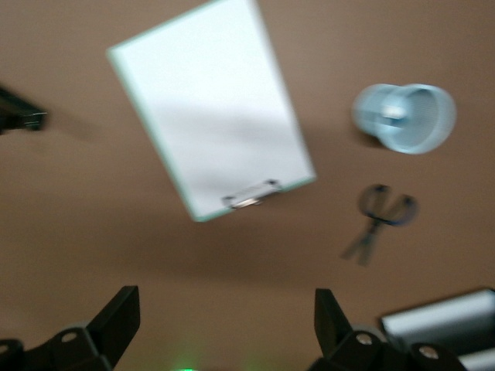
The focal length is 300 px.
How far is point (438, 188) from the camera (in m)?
0.530
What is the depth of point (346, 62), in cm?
45.8
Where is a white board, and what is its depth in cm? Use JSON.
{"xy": [199, 76], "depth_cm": 46.0}
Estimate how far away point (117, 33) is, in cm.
43.9
